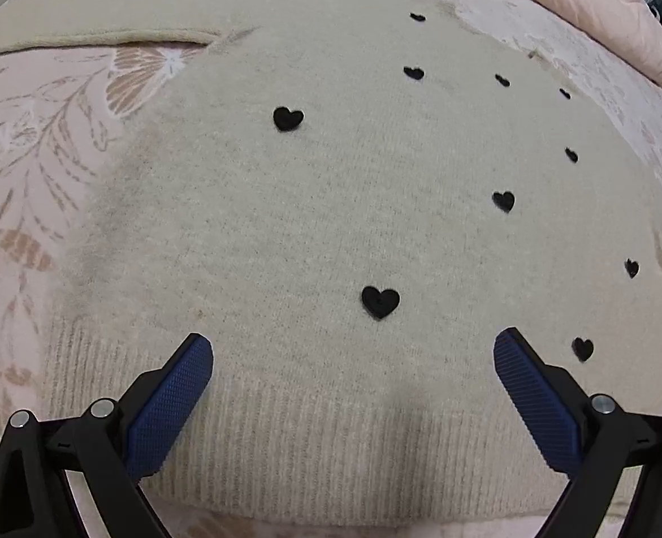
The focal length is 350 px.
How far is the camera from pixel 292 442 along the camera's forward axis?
0.138 metres

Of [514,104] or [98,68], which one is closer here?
[98,68]

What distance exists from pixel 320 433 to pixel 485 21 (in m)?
0.568

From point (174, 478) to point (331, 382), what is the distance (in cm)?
8.4

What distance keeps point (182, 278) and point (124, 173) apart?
2.64 inches

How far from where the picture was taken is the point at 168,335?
143 mm

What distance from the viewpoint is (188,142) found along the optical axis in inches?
7.11

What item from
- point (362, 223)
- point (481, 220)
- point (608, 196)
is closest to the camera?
point (362, 223)

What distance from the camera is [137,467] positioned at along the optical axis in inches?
2.41

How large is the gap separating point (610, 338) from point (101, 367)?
32.1cm

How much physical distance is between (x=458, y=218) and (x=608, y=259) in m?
0.162

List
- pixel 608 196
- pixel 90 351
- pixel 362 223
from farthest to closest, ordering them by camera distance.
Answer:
pixel 608 196 → pixel 362 223 → pixel 90 351

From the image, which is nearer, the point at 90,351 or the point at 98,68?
the point at 90,351

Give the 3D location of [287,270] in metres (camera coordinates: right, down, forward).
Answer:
(-0.021, 0.001, 0.169)

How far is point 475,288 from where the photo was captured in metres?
0.189

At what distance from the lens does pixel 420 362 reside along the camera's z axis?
0.165m

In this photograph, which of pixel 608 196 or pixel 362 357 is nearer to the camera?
pixel 362 357

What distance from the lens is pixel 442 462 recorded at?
5.74 inches

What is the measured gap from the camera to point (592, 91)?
414 mm

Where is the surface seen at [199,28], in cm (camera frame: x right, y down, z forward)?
(-11.6, -20.0, 22.9)

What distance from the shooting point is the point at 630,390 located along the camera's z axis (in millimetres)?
185

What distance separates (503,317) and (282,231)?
0.135m

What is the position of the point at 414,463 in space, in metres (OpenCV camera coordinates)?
(0.038, 0.093, 0.144)
